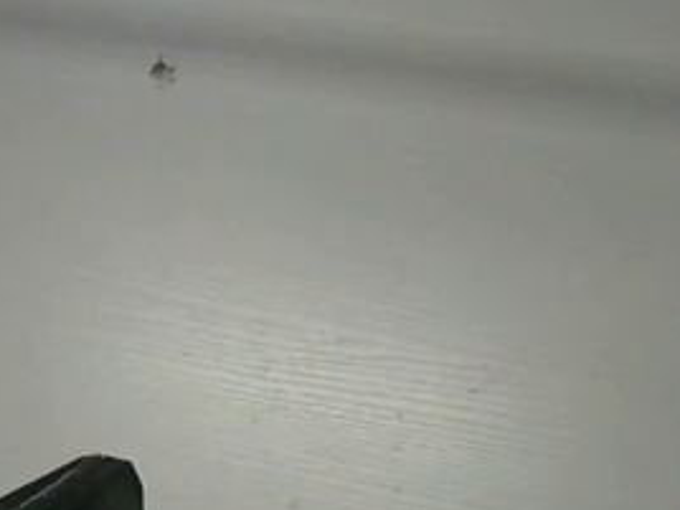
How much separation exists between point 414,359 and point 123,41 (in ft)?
0.908

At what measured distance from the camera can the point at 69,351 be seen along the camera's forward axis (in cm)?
51.8

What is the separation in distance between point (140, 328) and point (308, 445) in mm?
113

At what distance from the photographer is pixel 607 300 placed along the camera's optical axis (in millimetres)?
458

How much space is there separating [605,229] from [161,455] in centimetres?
23.8

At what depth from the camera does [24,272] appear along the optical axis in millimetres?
549

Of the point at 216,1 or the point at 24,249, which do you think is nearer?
the point at 24,249

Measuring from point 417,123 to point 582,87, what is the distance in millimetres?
87

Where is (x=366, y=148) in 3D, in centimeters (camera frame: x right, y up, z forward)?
(1.5, 5.5, 53.2)

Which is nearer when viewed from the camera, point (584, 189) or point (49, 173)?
point (584, 189)

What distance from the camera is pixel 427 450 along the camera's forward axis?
44.6 cm

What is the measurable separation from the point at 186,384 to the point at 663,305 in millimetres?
231

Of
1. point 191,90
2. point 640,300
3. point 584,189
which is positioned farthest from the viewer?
point 191,90

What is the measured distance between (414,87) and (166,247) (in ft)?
0.514

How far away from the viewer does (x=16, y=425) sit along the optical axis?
1.659ft

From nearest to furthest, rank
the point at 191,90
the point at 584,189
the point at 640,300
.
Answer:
the point at 640,300 < the point at 584,189 < the point at 191,90

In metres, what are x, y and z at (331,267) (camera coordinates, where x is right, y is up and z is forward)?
(-0.004, -0.007, 0.503)

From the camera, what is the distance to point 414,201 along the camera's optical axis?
51.0 cm

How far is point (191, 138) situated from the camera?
1.852ft

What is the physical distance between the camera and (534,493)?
1.393 ft

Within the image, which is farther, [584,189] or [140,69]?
[140,69]

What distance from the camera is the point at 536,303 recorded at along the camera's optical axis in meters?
0.467

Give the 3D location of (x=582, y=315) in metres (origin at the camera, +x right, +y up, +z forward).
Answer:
(0.113, -0.028, 0.458)
